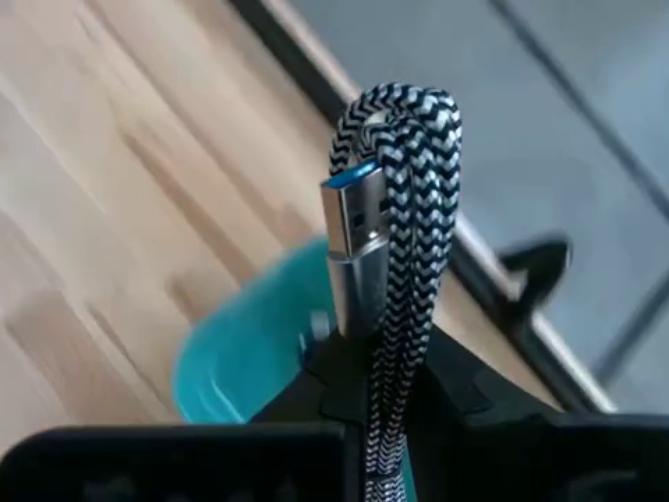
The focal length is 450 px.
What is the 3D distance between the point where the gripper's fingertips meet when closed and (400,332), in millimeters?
30

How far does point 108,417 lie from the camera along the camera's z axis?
294mm

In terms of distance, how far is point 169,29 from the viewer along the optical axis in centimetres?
35.7

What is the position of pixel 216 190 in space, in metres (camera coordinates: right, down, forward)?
(-0.089, -0.046, 0.343)

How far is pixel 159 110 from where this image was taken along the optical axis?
1.124ft

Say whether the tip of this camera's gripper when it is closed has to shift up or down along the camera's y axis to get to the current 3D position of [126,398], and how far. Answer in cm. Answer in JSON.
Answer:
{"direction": "down", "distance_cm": 7.9}

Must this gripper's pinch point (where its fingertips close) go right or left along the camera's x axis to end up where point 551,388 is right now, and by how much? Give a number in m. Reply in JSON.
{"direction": "right", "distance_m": 0.172}

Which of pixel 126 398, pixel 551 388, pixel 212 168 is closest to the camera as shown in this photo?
pixel 126 398

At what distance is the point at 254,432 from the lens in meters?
0.035

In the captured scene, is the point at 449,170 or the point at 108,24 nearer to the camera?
the point at 449,170

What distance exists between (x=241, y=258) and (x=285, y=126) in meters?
0.115

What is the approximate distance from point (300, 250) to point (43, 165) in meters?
0.188

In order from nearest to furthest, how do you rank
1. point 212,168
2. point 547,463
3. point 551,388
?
point 547,463 < point 212,168 < point 551,388

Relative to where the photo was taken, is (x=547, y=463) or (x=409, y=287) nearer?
(x=547, y=463)

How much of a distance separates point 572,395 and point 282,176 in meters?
0.301

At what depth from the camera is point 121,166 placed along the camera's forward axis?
1.075 feet

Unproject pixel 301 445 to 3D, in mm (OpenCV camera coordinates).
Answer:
(-3, 15, 35)

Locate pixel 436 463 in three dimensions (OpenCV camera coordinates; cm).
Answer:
(1.5, 3.1, 6.5)

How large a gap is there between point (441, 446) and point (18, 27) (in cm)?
40.7

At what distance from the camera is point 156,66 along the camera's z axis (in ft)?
1.144

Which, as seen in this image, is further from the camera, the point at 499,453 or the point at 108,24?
the point at 108,24

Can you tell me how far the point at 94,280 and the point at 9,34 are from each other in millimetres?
191

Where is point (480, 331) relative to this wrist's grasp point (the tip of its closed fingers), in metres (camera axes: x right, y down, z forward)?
(0.110, 0.049, 0.268)

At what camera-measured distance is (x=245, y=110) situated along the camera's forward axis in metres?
0.361

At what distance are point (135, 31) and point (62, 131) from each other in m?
0.099

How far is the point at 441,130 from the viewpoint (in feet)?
0.230

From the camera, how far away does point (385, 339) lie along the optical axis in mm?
81
